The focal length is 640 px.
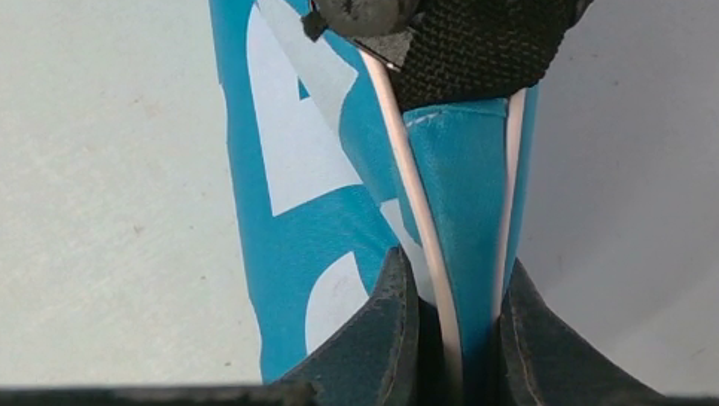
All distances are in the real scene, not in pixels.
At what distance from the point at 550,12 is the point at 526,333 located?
0.049 meters

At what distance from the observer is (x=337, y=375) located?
0.268 feet

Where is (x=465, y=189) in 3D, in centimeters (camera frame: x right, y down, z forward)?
(1.7, -0.2, 9.8)

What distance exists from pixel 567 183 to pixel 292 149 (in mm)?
187

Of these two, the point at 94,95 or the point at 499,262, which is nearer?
the point at 499,262

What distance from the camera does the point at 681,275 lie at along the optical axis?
0.318 m

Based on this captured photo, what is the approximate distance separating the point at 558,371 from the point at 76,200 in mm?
283

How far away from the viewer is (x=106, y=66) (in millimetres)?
321

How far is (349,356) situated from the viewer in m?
0.089

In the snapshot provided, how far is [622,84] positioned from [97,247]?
271mm

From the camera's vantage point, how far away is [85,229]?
316mm

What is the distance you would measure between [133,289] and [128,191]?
0.045 m

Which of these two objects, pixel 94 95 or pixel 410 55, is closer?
pixel 410 55

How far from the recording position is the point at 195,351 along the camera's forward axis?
1.027ft

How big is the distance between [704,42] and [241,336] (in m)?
0.287

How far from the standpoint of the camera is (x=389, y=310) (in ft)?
0.350

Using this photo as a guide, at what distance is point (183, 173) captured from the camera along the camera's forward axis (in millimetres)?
318

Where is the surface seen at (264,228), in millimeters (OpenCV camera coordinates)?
(-26, 7, 192)

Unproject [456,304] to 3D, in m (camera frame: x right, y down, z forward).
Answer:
(0.015, 0.016, 0.099)

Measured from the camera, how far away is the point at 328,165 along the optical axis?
174 millimetres

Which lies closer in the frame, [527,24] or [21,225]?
[527,24]
